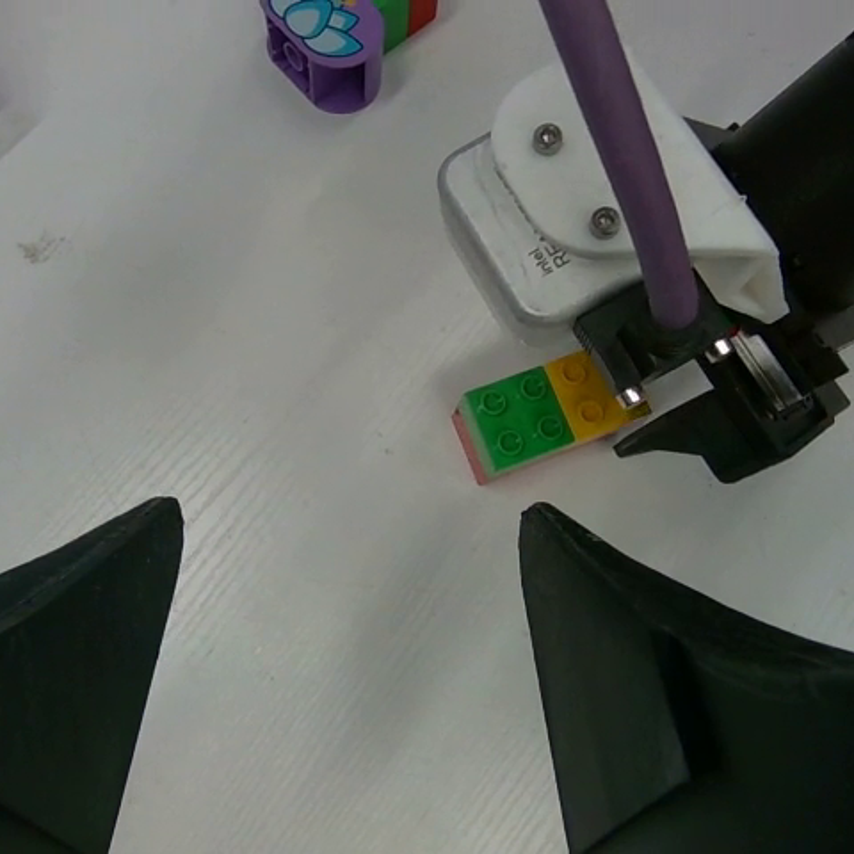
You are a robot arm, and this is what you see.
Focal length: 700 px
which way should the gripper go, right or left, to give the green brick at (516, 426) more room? Left
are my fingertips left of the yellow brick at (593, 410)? Yes
